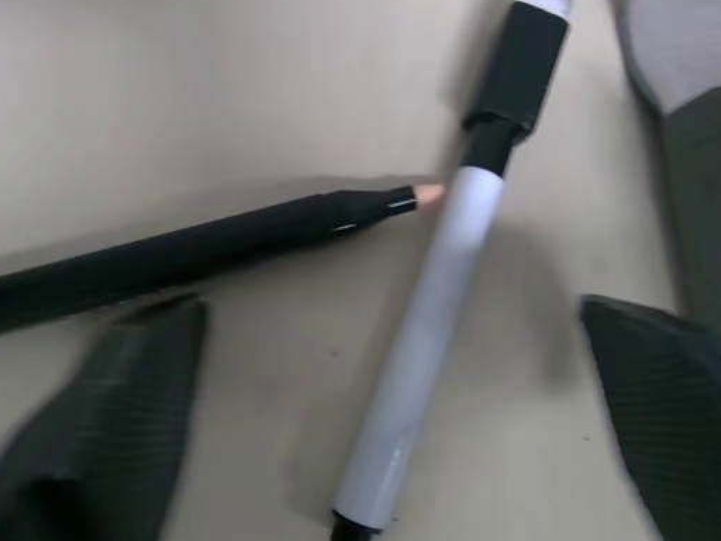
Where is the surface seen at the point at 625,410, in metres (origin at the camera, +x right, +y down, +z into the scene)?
(0.041, 0.022, 0.087)

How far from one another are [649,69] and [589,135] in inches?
0.96

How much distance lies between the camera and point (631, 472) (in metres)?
0.09

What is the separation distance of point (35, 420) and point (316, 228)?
56 millimetres

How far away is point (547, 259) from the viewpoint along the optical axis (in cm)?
11.5

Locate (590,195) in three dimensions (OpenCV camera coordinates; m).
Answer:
(0.049, -0.016, 0.120)

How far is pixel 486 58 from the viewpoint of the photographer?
0.12 metres

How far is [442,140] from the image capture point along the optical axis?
118 millimetres

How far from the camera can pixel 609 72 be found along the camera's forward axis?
0.419 feet

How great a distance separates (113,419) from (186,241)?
42 millimetres

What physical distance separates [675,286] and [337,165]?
75 millimetres

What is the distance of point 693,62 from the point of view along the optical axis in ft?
0.43

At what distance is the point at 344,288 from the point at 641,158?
73 millimetres

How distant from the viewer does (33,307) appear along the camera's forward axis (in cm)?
9.4

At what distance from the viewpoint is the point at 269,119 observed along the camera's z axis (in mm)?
114

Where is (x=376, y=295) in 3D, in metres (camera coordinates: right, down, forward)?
(0.003, 0.005, 0.110)

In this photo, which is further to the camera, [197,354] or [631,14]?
[631,14]

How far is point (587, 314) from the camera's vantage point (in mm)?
94

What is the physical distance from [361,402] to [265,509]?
2.6 cm
